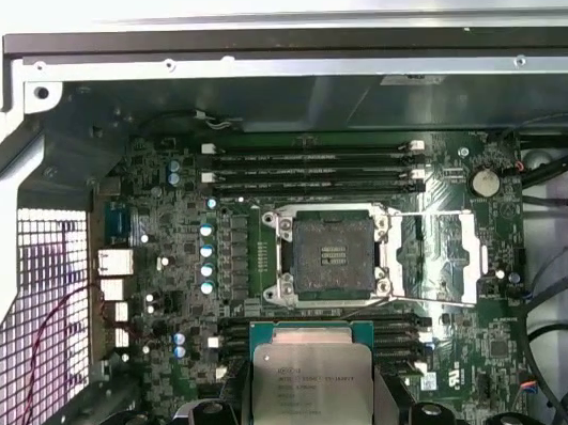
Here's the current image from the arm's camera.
Please compare the motherboard at (159,271) and the point at (117,84) and say which is nearer to the camera.
a: the point at (117,84)
b: the motherboard at (159,271)
Answer: a
Give me the depth of the point at (184,261).
a: 18 centimetres
b: 31 centimetres
Answer: b
What's farther from the viewpoint: the point at (79,197) or the point at (255,367)?
a: the point at (79,197)
b: the point at (255,367)
Answer: a
What's the straight distance from the motherboard at (159,271) over to the point at (117,84)?
a: 5 centimetres
b: 17 centimetres
c: 9 centimetres
d: 33 centimetres
Answer: b
Let me know the depth of the point at (526,248).
a: 33 centimetres
b: 16 centimetres
c: 8 centimetres
Answer: a
How far does the point at (357,60) lie from the point of view of this shot?
a: 16 centimetres
b: 23 centimetres
c: 12 centimetres
Answer: a
Can you tell how far the point at (344,332) is from the camera?
a: 16 centimetres
b: 9 centimetres
Answer: a
Distance from the point at (184,261) to the point at (357,60)?
a: 20 centimetres
b: 11 centimetres
Answer: a
